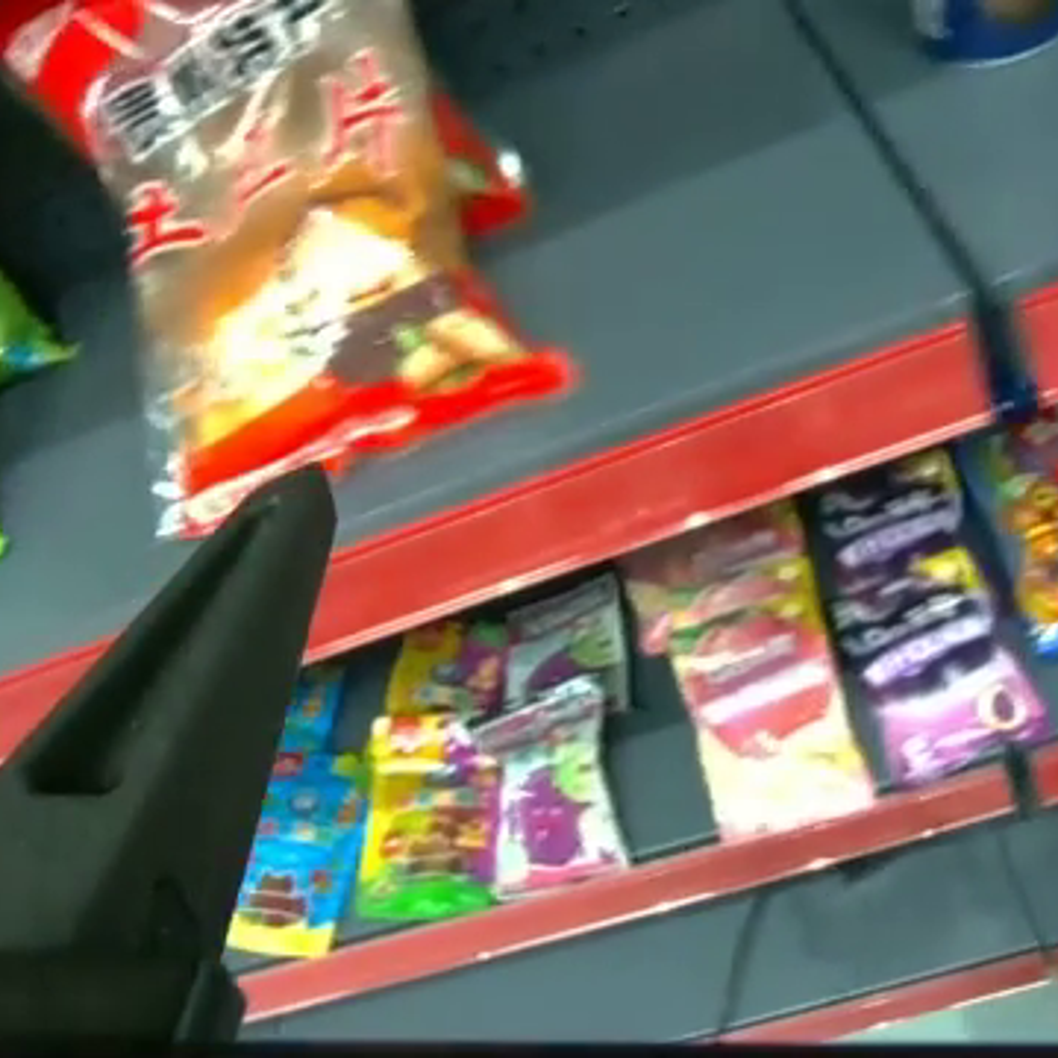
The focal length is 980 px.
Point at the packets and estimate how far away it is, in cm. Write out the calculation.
Location: (771, 662)
Edges: (683, 694), (834, 653)
Apparent size = √((834 − 683)² + (694 − 653)²) = 156 px
Actual size ≈ 11.0 cm
Distance from the camera = focal length × actual size / apparent size = 980 × 11.0 / 156 = 69.1 cm
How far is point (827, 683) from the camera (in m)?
0.674
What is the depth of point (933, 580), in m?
0.697
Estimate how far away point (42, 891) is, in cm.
6.9
